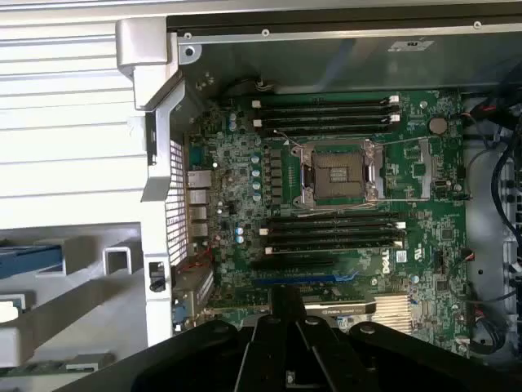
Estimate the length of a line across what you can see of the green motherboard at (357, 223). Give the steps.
True span: about 29.3 cm
Edges: (205, 226), (465, 222)
Span in the image = sqrt((465 - 205)^2 + (226 - 222)^2) = 260 px
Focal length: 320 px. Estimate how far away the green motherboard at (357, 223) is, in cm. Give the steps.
Depth = focal length * true span / span in the image = 320 * 29.3 / 260 = 36.1 cm
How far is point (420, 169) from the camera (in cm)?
36.0
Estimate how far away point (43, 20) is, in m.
0.372
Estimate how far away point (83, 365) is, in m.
0.353
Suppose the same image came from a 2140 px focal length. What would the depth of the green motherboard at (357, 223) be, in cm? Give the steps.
Depth = focal length * true span / span in the image = 2140 * 29.3 / 260 = 241.2 cm
